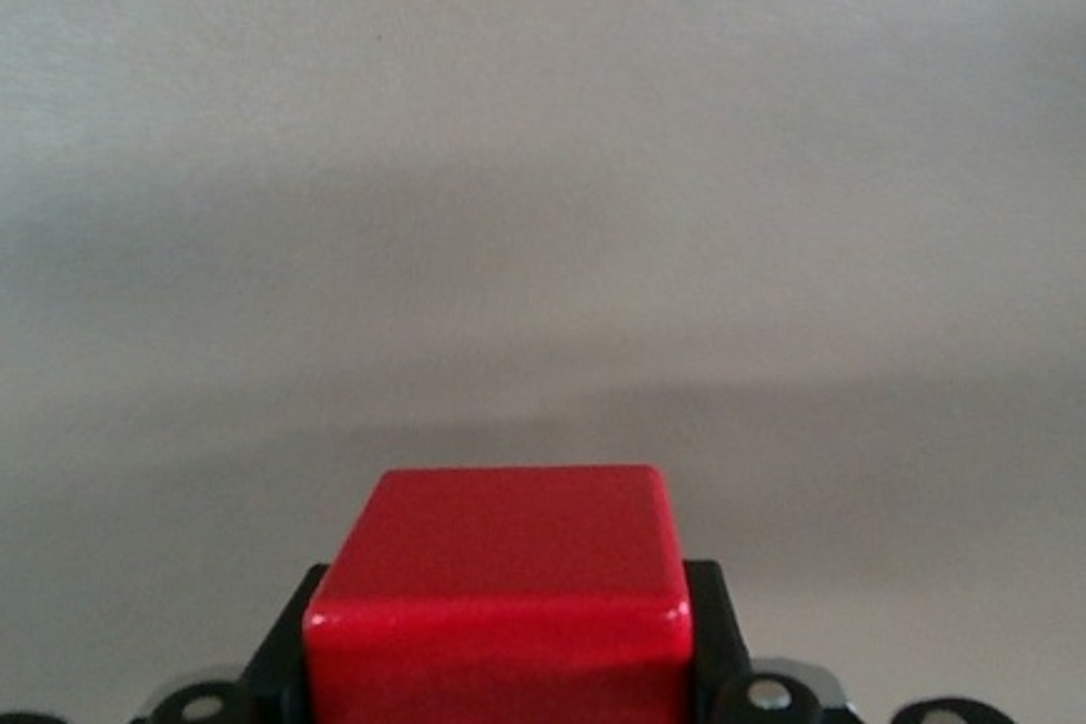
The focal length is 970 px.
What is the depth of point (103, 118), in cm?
20.7
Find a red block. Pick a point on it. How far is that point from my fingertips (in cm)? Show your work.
Where the fingertips would meet: pixel (516, 611), depth ≈ 16.4 cm
Red block: pixel (500, 615), depth ≈ 12.5 cm
Ahead = object depth - fingertip depth = 12.5 - 16.4 = -3.9 cm
Right of the fingertips ≈ 0.0 cm
Down from the fingertips ≈ -1.4 cm
Straight-line distance = √(ahead² + right² + down²) = √((-3.9)² + 0.0² + (-1.4)²) = 4.1 cm
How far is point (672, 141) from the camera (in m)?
0.207
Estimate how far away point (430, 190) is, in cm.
20.9
